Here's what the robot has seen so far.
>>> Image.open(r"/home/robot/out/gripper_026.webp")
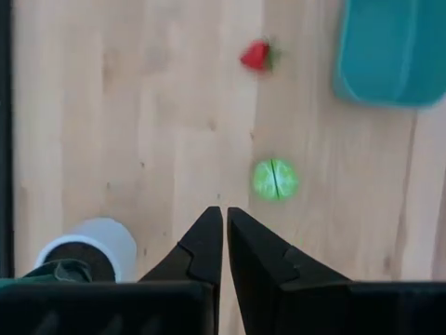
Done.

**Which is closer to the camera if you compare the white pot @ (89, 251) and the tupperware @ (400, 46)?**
The white pot

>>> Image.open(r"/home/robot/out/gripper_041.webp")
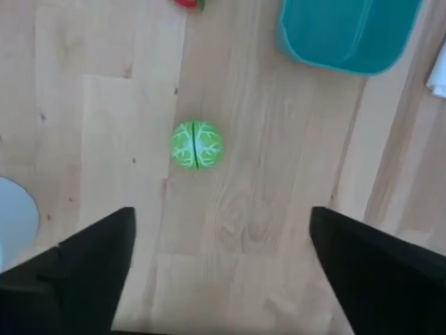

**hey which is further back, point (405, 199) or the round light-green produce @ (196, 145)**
Point (405, 199)

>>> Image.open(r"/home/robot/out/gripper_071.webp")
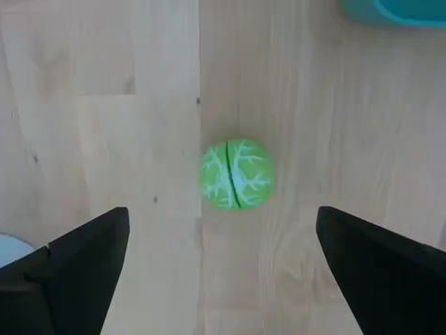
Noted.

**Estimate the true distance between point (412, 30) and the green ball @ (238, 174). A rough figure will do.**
About 14 cm

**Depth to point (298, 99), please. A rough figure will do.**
About 21 cm

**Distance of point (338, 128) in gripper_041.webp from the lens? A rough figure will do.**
About 33 cm

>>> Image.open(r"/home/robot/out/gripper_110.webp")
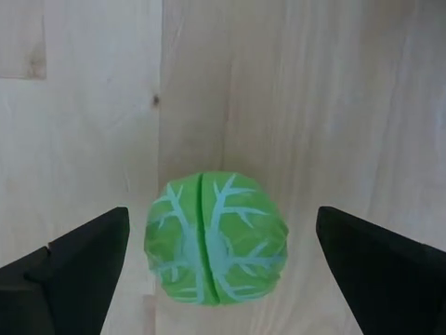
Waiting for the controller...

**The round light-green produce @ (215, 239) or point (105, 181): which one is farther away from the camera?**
Point (105, 181)

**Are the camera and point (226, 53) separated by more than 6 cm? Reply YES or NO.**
YES

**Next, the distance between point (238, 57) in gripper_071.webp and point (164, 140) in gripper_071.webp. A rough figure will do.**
About 8 cm

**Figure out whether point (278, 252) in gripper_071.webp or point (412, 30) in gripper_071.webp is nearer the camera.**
Point (412, 30) in gripper_071.webp

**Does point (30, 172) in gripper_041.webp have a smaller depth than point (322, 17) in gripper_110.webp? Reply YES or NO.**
NO

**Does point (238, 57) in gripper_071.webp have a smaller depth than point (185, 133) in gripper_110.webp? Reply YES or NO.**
NO

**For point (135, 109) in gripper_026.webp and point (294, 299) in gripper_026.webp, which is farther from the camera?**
Point (135, 109) in gripper_026.webp

